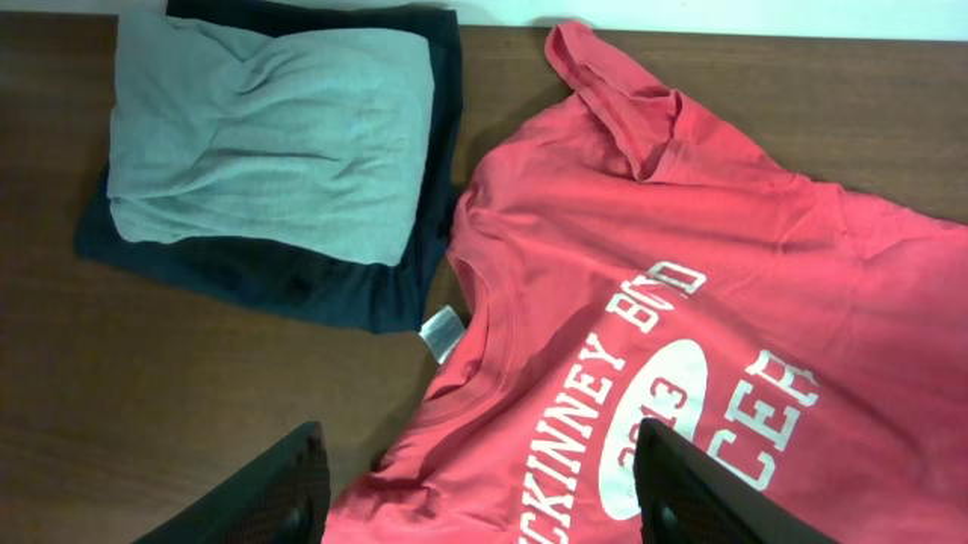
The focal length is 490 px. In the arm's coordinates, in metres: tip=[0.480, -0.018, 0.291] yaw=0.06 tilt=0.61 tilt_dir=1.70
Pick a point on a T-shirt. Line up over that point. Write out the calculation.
T-shirt: pixel (711, 295)
Spot straight below the gripper: (498, 374)
Offset right in the image ≈ 0.170 m
Offset up in the image ≈ 0.064 m
Image right, in the arm's axes = (cos(yaw), sin(yaw)) = (cos(0.06), sin(0.06)) = (0.998, 0.060)
Image up, in the arm's axes = (-sin(yaw), cos(yaw)) = (-0.060, 0.998)
Move = offset right * image right + offset up * image up = 0.170 * (0.998, 0.060) + 0.064 * (-0.060, 0.998) = (0.166, 0.074) m
Goal = tip + move = (0.480, -0.018) + (0.166, 0.074) = (0.646, 0.056) m
Length of the move = sqrt(0.166^2 + 0.074^2) = 0.182 m
Lined up already (within 0.02 m)? 0.182 >= 0.02, so no
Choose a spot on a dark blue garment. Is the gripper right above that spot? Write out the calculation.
Dark blue garment: pixel (263, 274)
Spot straight below the gripper: (498, 374)
Offset right in the image ≈ -0.172 m
Offset up in the image ≈ 0.071 m
Image right, in the arm's axes = (cos(yaw), sin(yaw)) = (cos(0.06), sin(0.06)) = (0.998, 0.060)
Image up, in the arm's axes = (-sin(yaw), cos(yaw)) = (-0.060, 0.998)
Move = offset right * image right + offset up * image up = -0.172 * (0.998, 0.060) + 0.071 * (-0.060, 0.998) = (-0.176, 0.061) m
Goal = tip + move = (0.480, -0.018) + (-0.176, 0.061) = (0.304, 0.043) m
Length of the move = sqrt((-0.176)^2 + 0.061^2) = 0.186 m
Lined up (within 0.02 m)? 0.186 >= 0.02, so no
